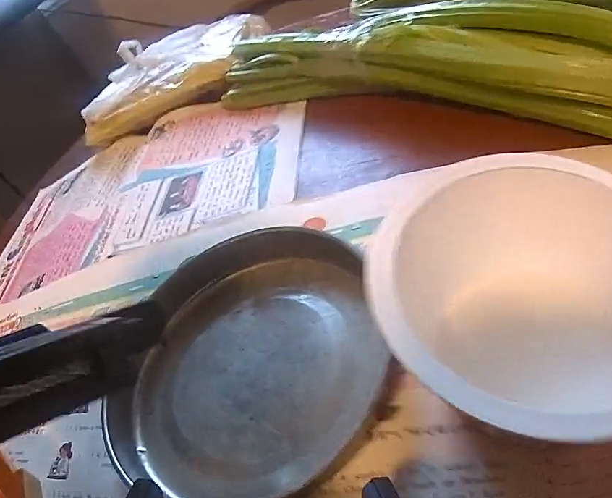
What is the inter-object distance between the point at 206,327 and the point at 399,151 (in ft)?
0.51

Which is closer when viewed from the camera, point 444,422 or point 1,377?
point 1,377

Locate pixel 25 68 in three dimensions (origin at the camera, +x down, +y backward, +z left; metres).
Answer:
(-0.517, -0.907, 0.672)

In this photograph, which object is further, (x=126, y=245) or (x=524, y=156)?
(x=126, y=245)

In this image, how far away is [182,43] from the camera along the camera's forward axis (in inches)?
18.64

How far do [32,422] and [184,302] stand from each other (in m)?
0.14

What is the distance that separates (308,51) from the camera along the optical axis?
32.7cm

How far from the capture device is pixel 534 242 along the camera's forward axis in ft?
0.50

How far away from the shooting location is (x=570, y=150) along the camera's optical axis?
0.721 ft

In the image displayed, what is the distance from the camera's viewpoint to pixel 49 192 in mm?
488

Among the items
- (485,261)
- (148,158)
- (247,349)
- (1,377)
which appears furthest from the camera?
(148,158)

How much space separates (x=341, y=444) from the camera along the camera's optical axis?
14.6 cm

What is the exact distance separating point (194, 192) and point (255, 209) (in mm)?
74

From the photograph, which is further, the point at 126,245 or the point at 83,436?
the point at 126,245

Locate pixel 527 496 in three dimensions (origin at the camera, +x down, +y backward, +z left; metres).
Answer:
(0.073, -0.112, -0.073)

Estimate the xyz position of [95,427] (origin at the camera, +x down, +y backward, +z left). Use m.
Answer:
(0.089, -0.200, 0.111)

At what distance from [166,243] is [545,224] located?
8.80 inches

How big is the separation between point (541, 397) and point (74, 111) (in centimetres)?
124.5

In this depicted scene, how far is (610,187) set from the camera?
0.419 feet

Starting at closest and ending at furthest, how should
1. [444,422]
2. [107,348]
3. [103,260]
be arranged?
[107,348] → [444,422] → [103,260]

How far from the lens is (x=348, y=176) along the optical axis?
0.867 ft

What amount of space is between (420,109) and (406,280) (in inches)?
8.00

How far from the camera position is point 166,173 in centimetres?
35.9
